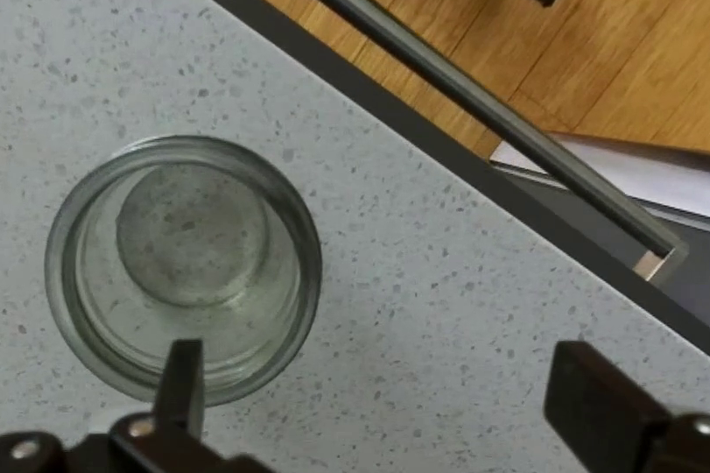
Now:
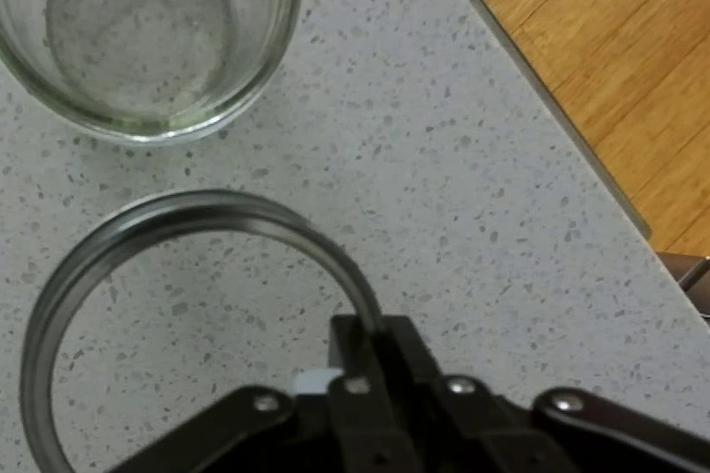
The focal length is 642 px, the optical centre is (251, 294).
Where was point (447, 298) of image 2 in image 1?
[477, 409]
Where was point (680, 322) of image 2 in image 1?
[703, 379]
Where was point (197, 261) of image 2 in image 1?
[262, 430]
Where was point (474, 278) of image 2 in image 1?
[498, 389]
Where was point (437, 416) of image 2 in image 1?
on the gripper
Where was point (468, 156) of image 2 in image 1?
[474, 297]
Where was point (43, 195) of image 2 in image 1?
hidden
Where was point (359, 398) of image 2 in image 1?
on the gripper
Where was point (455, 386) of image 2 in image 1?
on the gripper
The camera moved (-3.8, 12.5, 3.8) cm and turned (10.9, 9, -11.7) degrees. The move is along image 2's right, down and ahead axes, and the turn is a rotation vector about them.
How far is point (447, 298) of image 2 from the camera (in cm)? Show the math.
Match in image 1: (477, 409)
Lens distortion: small
With the camera's turn undone = (477, 409) rotated by (-10.9, -9, 11.7) degrees = (338, 568)
Disparity in y = 568 - 298 = 270 px
Pixels from centre = 568 - 294 = 274 px
Depth = (focal length × move down - pixels from centre × move ahead) / disparity = (642 × 12.5 - 274 × 3.8) / 270 = (8025 - 1041.2) / 270 = 6983.8 / 270 = 25.9 cm
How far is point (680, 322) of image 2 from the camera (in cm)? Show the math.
Match in image 1: (703, 379)
Lens distortion: small
With the camera's turn undone = (703, 379) rotated by (-10.9, -9, 11.7) degrees = (549, 572)
Disparity in y = 572 - 322 = 250 px
Pixels from centre = 572 - 294 = 278 px
Depth = (focal length × move down - pixels from centre × move ahead) / disparity = (642 × 12.5 - 278 × 3.8) / 250 = (8025 - 1056.4) / 250 = 6968.6 / 250 = 27.9 cm
